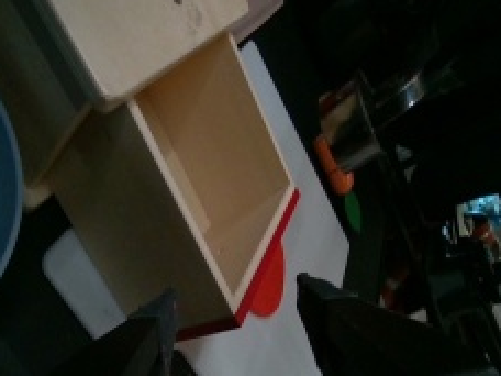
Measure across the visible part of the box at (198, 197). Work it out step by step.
Physical size ≈ 14.4 cm
Edges: (92, 261), (278, 151)
Apparent size = √((278 - 92)² + (261 - 151)²) = 216 px
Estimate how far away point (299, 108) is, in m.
0.510
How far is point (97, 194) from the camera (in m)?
0.196
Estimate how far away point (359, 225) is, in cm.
55.6
